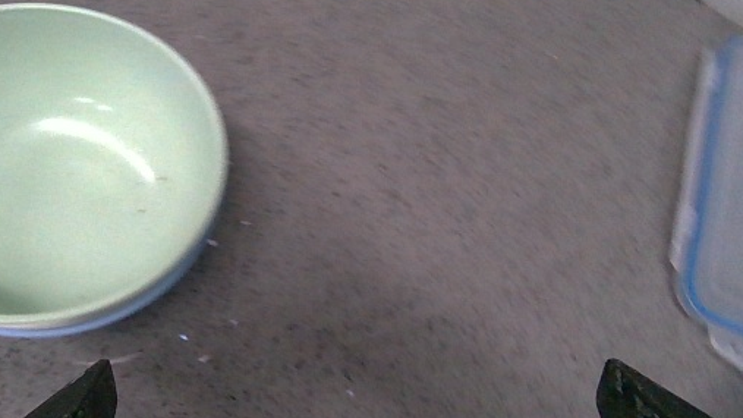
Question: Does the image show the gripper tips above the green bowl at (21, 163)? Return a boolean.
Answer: False

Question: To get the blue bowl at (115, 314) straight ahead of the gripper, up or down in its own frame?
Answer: down

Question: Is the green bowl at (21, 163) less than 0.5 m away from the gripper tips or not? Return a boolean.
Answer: True

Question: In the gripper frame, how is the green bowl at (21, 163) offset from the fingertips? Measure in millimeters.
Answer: left by 134; down by 31; forward by 170

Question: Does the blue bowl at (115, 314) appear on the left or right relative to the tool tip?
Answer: left

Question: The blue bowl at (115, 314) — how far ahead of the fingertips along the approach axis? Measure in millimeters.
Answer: 90

